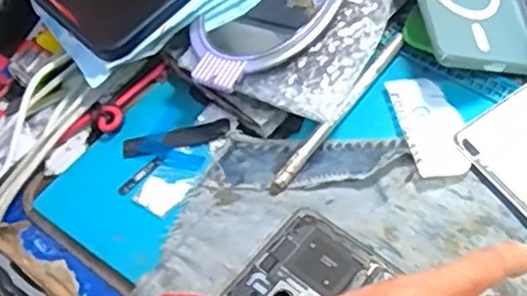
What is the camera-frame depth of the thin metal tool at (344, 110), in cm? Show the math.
Opposite edges: (402, 35), (271, 193)
Physical size across the line of sight ≈ 11.5 cm
Apparent size = sqrt((402 - 271)^2 + (193 - 35)^2) = 205 px
Focal length ≈ 670 px
Depth = focal length * physical size / apparent size = 670 * 11.5 / 205 = 37.6 cm
